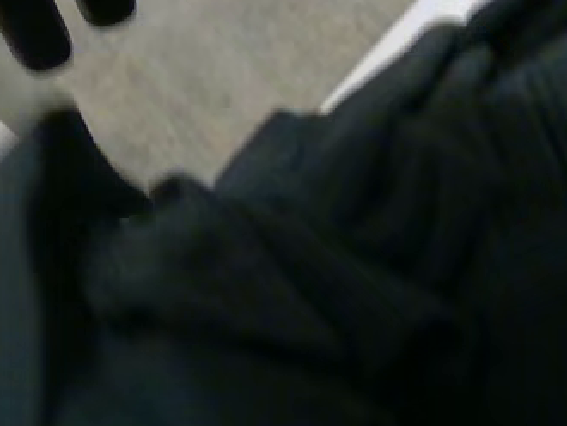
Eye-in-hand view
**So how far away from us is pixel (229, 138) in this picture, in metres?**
0.511

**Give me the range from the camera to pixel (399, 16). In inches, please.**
20.2

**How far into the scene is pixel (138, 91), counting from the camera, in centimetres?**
49.0

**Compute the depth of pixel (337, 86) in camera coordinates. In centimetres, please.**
51.8

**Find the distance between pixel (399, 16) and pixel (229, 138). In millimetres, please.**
161

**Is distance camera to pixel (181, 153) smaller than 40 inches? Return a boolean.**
true

